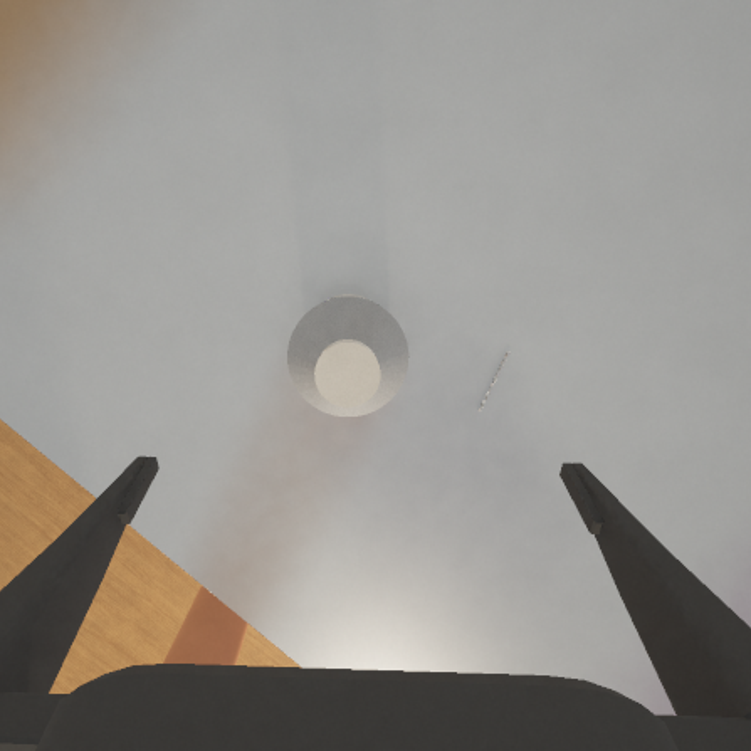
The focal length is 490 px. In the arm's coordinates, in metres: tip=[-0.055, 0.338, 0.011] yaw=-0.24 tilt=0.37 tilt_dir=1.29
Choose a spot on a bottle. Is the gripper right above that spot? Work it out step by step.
Bottle: pixel (348, 360)
Spot straight below the gripper: (352, 383)
Offset right in the image ≈ -0.003 m
Offset up in the image ≈ 0.011 m
Image right, in the arm's axes = (cos(yaw), sin(yaw)) = (cos(-0.24), sin(-0.24)) = (0.971, -0.238)
Image up, in the arm's axes = (-sin(yaw), cos(yaw)) = (0.238, 0.971)
Move = offset right × image right + offset up × image up = -0.003 × (0.971, -0.238) + 0.011 × (0.238, 0.971) = (0.000, 0.011) m
Goal = tip + move = (-0.055, 0.338) + (0.000, 0.011) = (-0.055, 0.349) m
Length of the move = √(0.000² + 0.011²) = 0.011 m
Lined up (within 0.02 m)? 0.011 < 0.02, so yes
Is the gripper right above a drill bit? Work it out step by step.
Drill bit: pixel (494, 378)
Spot straight below the gripper: (352, 383)
Offset right in the image ≈ 0.118 m
Offset up in the image ≈ -0.031 m
Image right, in the arm's axes = (cos(yaw), sin(yaw)) = (cos(-0.24), sin(-0.24)) = (0.971, -0.238)
Image up, in the arm's axes = (-sin(yaw), cos(yaw)) = (0.238, 0.971)
Move = offset right × image right + offset up × image up = 0.118 × (0.971, -0.238) + (-0.031) × (0.238, 0.971) = (0.107, -0.058) m
Goal = tip + move = (-0.055, 0.338) + (0.107, -0.058) = (0.052, 0.280) m
Length of the move = √(0.107² + (-0.058)²) = 0.122 m
Lined up (within 0.02 m)? 0.122 ≥ 0.02, so no
